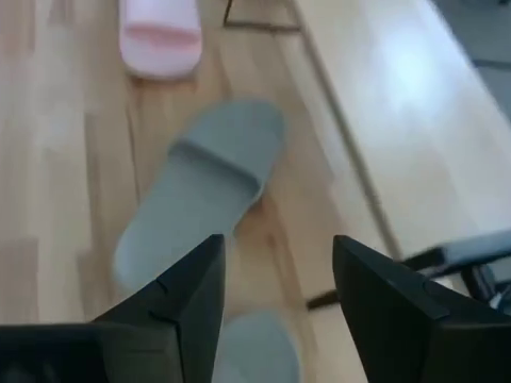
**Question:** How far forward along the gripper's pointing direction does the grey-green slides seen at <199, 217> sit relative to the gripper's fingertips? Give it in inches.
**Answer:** 8.1

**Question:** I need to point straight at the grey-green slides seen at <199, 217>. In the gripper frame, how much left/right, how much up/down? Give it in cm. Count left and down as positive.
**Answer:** (6.4, 8.6)

